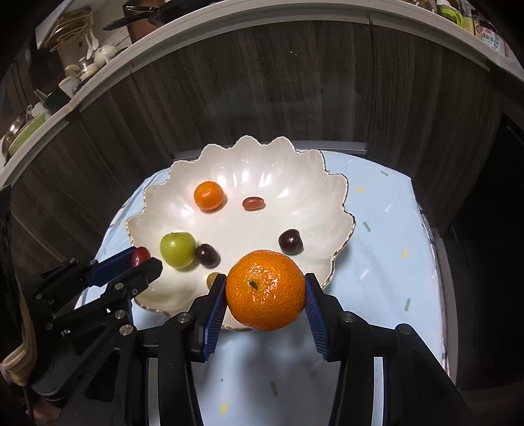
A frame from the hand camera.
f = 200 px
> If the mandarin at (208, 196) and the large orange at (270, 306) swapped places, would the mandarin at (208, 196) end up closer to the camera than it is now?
yes
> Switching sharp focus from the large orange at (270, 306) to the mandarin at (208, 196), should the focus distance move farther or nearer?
farther
